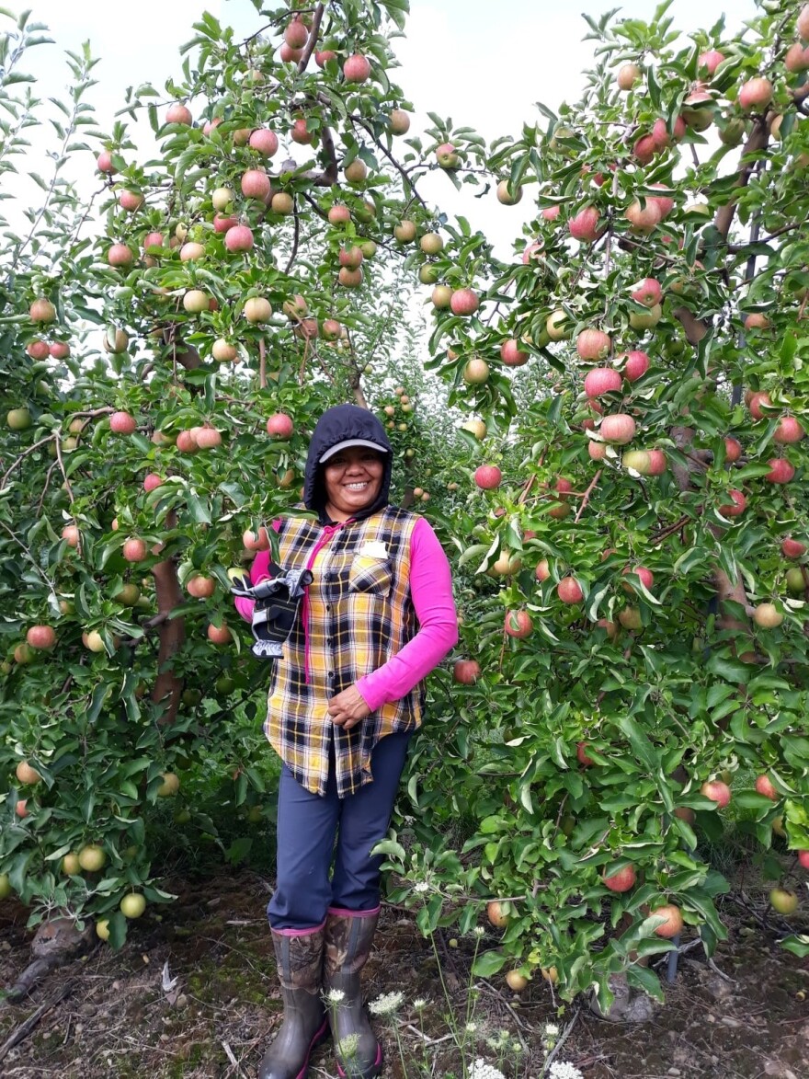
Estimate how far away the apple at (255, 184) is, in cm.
211.1
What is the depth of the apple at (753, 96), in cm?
166.7
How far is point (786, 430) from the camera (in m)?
1.621
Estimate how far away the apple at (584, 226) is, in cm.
164.2
